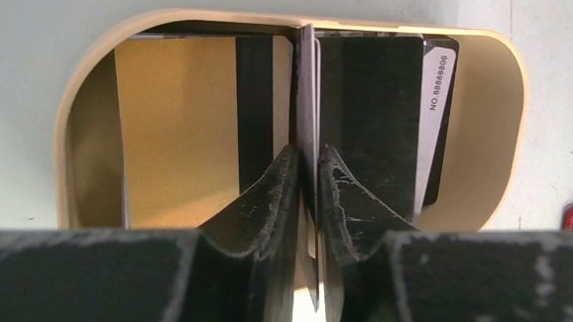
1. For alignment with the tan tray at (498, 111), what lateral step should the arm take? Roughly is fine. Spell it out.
right four inches
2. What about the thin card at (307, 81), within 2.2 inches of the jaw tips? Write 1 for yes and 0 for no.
1
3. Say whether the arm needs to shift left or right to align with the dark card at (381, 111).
right
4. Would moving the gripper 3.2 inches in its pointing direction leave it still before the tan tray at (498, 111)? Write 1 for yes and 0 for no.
0
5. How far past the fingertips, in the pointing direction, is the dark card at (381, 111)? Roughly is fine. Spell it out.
one inch
